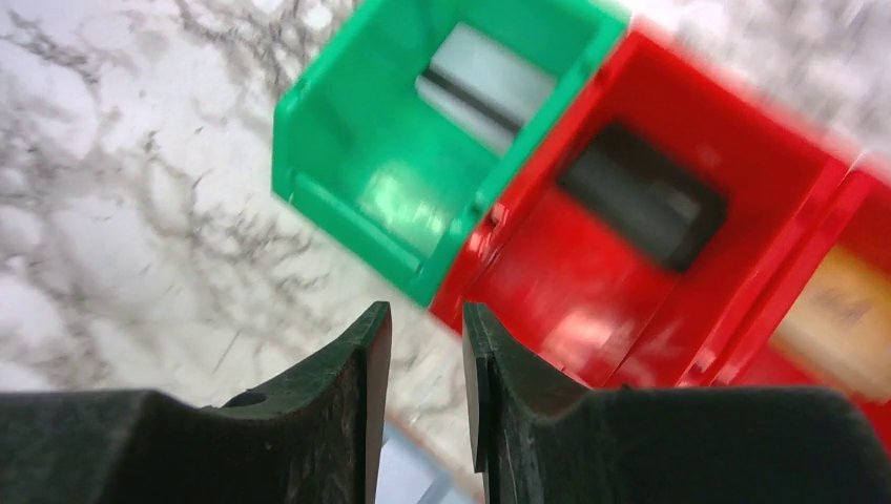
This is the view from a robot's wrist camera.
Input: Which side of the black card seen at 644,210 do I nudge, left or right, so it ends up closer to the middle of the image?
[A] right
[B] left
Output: [A]
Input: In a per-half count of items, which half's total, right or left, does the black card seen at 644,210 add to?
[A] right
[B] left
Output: [A]
